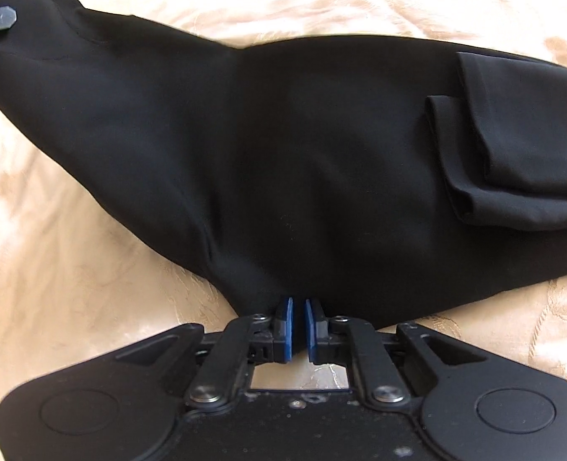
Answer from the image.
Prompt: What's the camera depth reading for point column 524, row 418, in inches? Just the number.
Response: 1.5

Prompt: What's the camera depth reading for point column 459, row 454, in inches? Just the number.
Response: 1.4

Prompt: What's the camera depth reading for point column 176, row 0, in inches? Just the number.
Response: 10.6

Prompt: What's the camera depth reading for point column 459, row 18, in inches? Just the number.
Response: 5.9

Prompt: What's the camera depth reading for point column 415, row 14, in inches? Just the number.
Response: 6.3

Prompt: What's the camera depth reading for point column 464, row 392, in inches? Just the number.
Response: 2.1

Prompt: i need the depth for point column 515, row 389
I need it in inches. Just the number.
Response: 1.9

